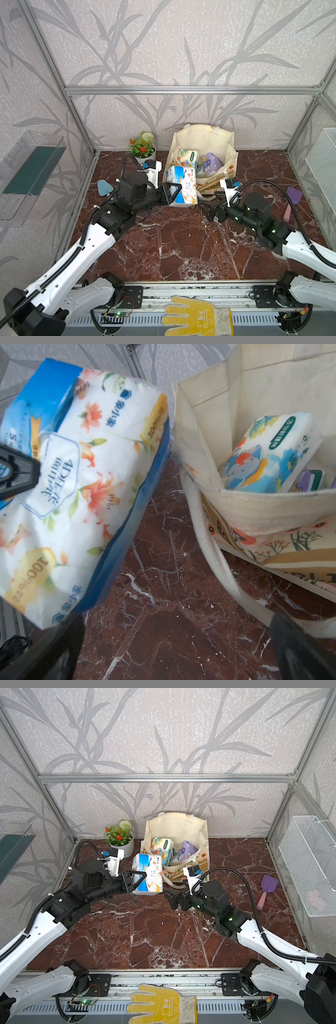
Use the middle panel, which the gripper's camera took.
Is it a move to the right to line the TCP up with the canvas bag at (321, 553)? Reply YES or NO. YES.
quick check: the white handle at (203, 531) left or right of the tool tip Right.
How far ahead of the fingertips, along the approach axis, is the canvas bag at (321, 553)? Approx. 87 mm.
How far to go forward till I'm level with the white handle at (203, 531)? Approx. 82 mm.
